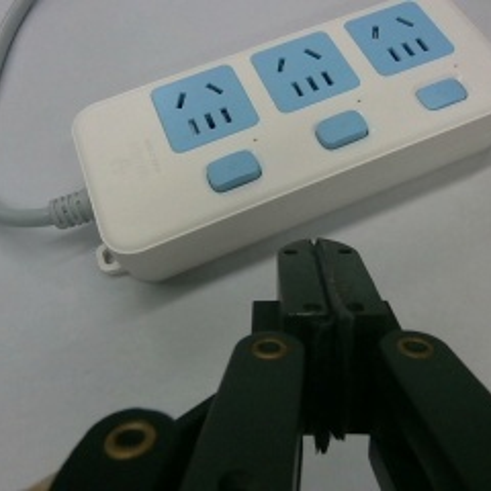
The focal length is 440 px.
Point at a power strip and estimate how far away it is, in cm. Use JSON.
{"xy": [252, 142], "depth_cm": 16.0}
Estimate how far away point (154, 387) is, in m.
0.155
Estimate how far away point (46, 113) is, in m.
0.209
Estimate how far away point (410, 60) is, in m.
0.173
